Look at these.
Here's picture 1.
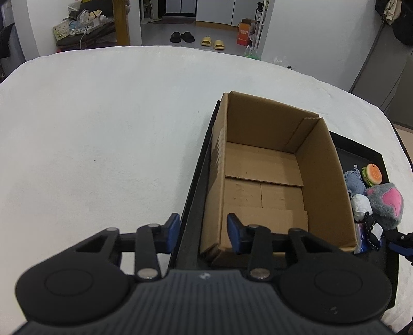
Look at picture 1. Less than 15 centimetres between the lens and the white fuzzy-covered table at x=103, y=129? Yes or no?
No.
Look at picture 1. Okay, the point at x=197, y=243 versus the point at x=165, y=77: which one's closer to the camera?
The point at x=197, y=243.
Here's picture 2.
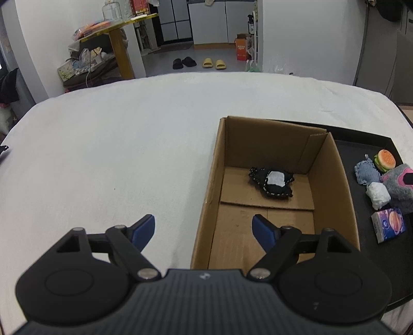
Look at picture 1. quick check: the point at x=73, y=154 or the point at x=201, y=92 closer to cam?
The point at x=73, y=154.
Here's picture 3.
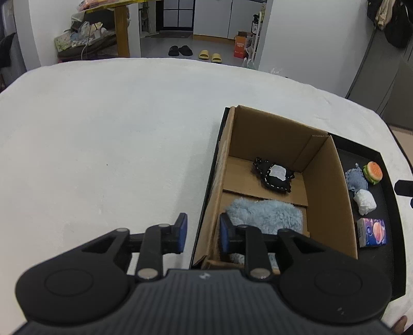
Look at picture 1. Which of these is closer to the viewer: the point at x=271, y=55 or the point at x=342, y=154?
The point at x=342, y=154.
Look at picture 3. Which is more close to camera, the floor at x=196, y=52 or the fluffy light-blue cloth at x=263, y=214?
The fluffy light-blue cloth.
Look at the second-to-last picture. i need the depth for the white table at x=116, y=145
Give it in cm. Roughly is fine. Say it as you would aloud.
Forty centimetres.
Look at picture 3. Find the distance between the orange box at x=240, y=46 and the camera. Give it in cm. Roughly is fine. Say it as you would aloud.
One hundred seventy-seven centimetres.
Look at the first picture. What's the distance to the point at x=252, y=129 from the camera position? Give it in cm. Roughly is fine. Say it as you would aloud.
Twenty-eight centimetres.
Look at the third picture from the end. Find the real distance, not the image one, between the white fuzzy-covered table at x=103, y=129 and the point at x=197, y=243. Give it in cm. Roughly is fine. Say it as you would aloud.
Twenty-seven centimetres.
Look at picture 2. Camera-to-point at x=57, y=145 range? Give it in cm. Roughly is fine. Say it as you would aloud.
Forty-five centimetres.
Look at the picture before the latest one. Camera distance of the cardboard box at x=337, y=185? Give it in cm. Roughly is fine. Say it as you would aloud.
Eighteen centimetres.
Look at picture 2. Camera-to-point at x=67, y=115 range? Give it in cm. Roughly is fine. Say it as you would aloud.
Fifty-six centimetres.
